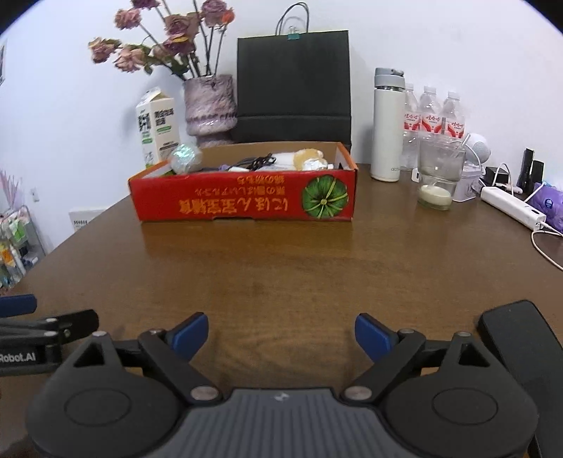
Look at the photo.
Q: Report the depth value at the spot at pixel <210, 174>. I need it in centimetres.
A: I'd estimate 30.9 cm.
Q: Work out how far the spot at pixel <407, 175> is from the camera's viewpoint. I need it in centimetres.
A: Looks like 52.7 cm.
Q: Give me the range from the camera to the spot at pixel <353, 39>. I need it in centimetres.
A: Around 45.2 cm.
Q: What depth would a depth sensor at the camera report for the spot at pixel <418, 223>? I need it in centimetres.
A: Estimated at 32.8 cm.
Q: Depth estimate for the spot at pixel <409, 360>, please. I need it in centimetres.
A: The spot at pixel <409, 360> sits about 6.9 cm away.
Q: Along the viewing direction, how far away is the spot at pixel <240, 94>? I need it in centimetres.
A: Roughly 49.0 cm.
